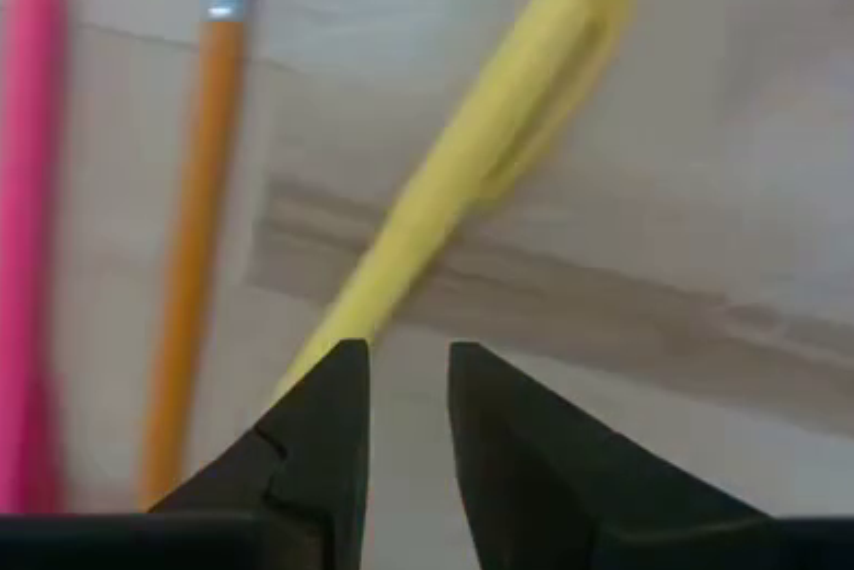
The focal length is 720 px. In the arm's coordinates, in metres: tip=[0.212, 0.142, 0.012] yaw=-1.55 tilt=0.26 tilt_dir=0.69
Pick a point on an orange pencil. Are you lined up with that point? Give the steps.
Orange pencil: pixel (195, 176)
Spot straight below the gripper: (419, 313)
Gap right in the image ≈ -0.045 m
Gap up in the image ≈ 0.026 m
Image right, in the arm's axes = (cos(yaw), sin(yaw)) = (cos(-1.55), sin(-1.55)) = (0.021, -1.000)
Image up, in the arm's axes = (-sin(yaw), cos(yaw)) = (1.000, 0.021)
Move = gap right × image right + gap up × image up = -0.045 × (0.021, -1.000) + 0.026 × (1.000, 0.021) = (0.025, 0.046) m
New position = tip + move = (0.212, 0.142) + (0.025, 0.046) = (0.237, 0.188) m
Length of the move = √(0.025² + 0.046²) = 0.052 m
Lined up (within 0.02 m)? 0.052 ≥ 0.02, so no
